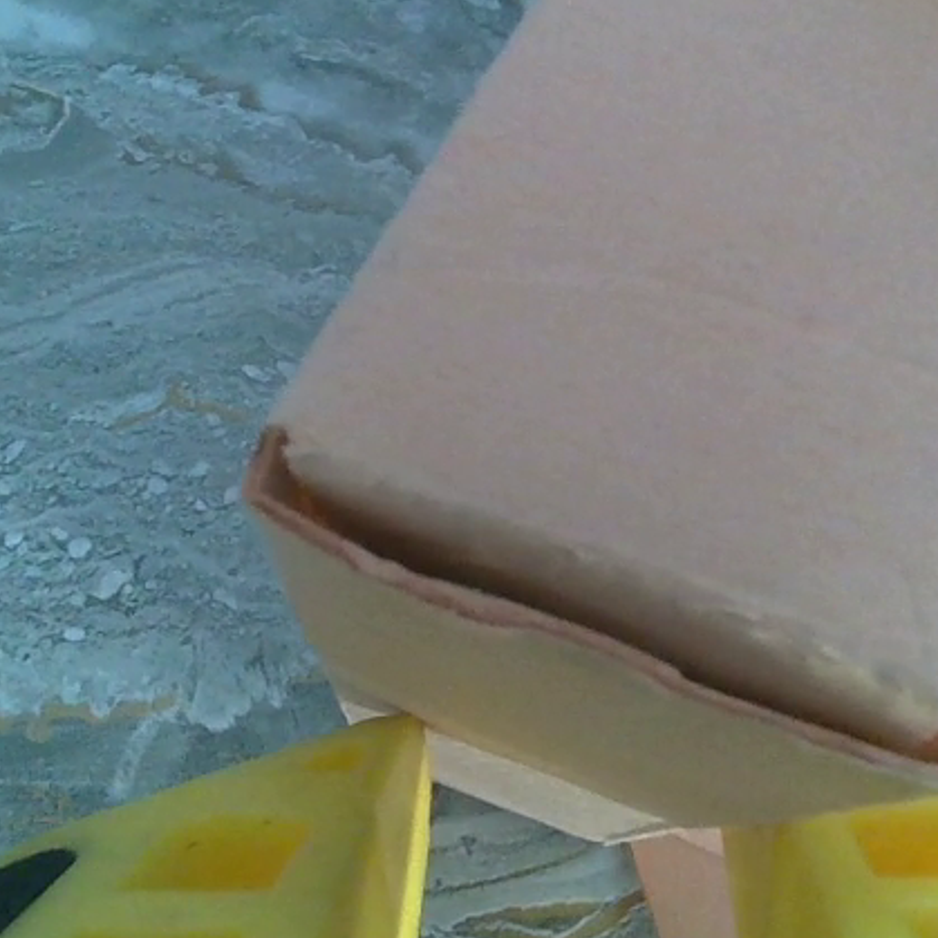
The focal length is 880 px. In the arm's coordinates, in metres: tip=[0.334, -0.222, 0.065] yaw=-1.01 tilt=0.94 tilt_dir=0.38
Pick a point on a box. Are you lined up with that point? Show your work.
Box: at (726, 296)
Where the gripper would land if it went straight down: (569, 761)
Gap right in the image: about -0.004 m
Gap up in the image: about 0.022 m
Image right, in the arm's axes = (cos(yaw), sin(yaw)) = (cos(-1.01), sin(-1.01)) = (0.532, -0.847)
Image up, in the arm's axes = (-sin(yaw), cos(yaw)) = (0.847, 0.532)
Move = gap right * image right + gap up * image up = -0.004 * (0.532, -0.847) + 0.022 * (0.847, 0.532) = (0.017, 0.015) m
New position = tip + move = (0.334, -0.222) + (0.017, 0.015) = (0.351, -0.207) m
Length of the move = sqrt(0.017^2 + 0.015^2) = 0.023 m
Lined up (within 0.02 m)? 0.023 >= 0.02, so no
